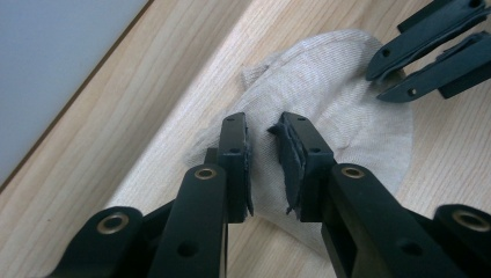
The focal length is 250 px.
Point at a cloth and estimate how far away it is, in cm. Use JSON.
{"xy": [307, 82], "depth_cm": 9.4}
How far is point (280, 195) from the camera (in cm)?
9.7
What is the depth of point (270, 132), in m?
0.10
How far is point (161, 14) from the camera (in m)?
0.14
